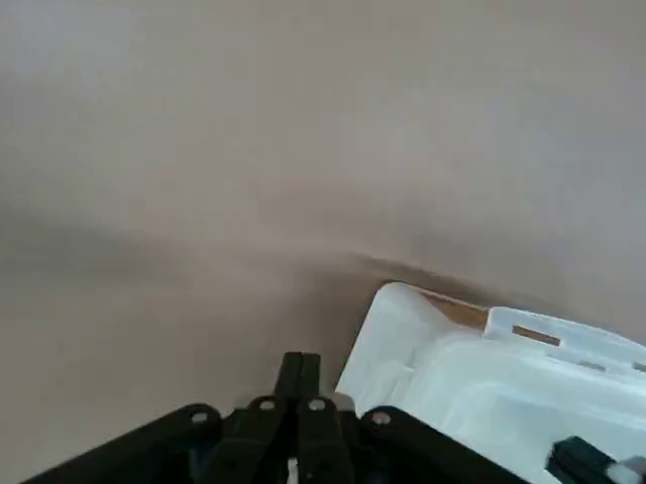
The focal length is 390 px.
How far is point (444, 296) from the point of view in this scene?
0.328 meters

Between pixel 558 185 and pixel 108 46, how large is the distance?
34.8 centimetres

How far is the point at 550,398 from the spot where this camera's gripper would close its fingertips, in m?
0.143

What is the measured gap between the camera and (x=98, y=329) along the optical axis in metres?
0.292

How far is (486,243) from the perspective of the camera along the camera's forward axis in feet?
1.075

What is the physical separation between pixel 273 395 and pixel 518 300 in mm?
300

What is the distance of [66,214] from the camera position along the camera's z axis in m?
0.266

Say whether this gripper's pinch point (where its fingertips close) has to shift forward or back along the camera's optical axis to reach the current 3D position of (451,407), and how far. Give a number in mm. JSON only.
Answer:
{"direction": "forward", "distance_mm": 48}

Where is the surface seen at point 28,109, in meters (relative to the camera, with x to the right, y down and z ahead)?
(-0.187, -0.087, 0.245)

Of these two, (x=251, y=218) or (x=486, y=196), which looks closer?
(x=251, y=218)

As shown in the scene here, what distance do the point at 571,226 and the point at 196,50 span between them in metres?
0.329

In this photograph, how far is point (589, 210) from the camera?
33.6 cm

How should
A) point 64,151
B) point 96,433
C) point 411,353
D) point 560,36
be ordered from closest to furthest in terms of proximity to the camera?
point 411,353, point 64,151, point 560,36, point 96,433

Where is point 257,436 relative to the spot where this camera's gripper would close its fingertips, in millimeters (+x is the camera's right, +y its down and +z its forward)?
(-8, -5, -62)

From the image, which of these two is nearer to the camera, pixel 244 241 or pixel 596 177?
pixel 244 241

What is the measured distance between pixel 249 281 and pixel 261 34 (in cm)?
17.4

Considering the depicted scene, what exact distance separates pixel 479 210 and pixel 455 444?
10.15 inches

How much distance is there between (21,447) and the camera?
1.010 feet

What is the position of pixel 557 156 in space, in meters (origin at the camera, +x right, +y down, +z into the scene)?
(0.190, -0.074, 0.317)

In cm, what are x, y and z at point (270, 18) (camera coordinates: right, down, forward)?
(-3.6, -15.0, 25.4)

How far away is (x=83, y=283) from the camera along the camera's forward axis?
0.921ft

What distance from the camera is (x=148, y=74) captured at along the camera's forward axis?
0.251 metres

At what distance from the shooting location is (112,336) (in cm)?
29.5

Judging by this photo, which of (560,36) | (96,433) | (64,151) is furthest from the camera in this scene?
(96,433)

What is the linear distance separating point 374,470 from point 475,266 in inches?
10.34

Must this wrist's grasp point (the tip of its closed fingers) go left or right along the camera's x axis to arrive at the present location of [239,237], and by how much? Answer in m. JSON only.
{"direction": "left", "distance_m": 0.055}

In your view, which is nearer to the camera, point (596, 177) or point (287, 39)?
point (287, 39)
